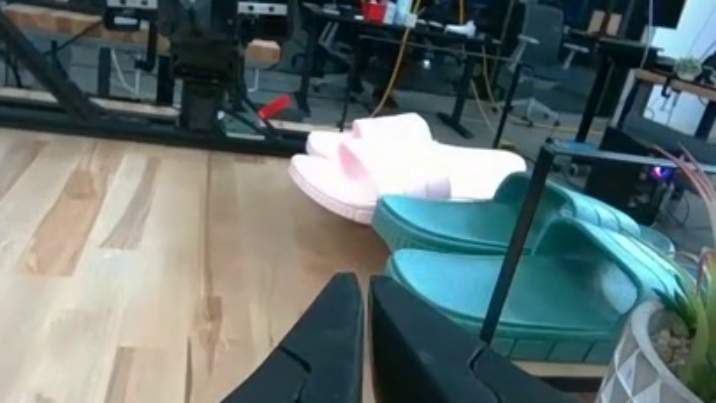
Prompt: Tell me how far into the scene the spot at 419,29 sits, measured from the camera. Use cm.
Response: About 454.4 cm from the camera.

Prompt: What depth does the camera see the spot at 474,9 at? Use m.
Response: It's about 4.645 m away.

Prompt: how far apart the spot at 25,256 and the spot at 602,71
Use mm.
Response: About 4242 mm apart.

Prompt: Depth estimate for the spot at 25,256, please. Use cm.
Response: About 42.0 cm from the camera.

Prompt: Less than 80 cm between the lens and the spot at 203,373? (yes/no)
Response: Yes.

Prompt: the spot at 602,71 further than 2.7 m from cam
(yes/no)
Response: Yes.

